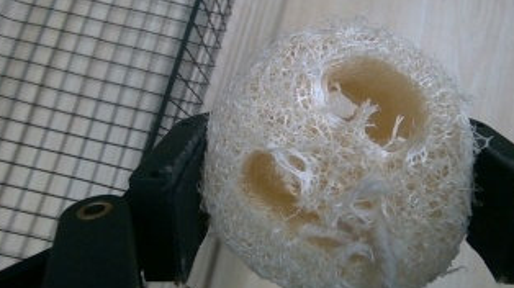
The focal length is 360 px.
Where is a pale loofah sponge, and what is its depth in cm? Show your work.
Position in the image: (341, 156)
Edges: (208, 134), (471, 183)
Size in the image = sqrt((471 - 208)^2 + (183 - 134)^2) = 268 px
Actual size: about 5.8 cm
Distance from the camera = focal length * actual size / size in the image = 360 * 5.8 / 268 = 7.8 cm
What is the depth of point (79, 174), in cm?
22.4
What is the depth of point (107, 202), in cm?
6.7
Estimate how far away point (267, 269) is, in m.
0.07
